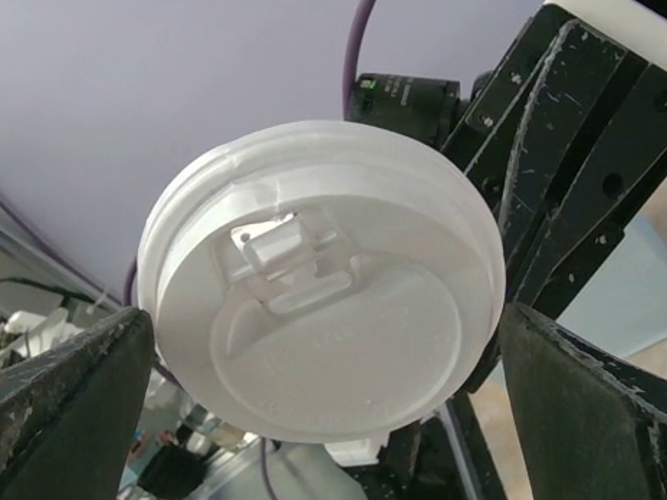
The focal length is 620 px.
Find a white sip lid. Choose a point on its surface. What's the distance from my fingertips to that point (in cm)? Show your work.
Where the fingertips would meet: at (326, 317), depth ≈ 14.9 cm
White sip lid: at (322, 285), depth ≈ 13.2 cm
Ahead = object depth - fingertip depth = 13.2 - 14.9 = -1.7 cm
Right of the fingertips ≈ 0.0 cm
Down from the fingertips ≈ -0.9 cm
Total distance = √(ahead² + right² + down²) = √((-1.7)² + 0.0² + (-0.9)²) = 1.9 cm
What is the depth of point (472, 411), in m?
0.747
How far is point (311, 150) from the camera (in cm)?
12.9
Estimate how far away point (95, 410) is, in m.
0.113
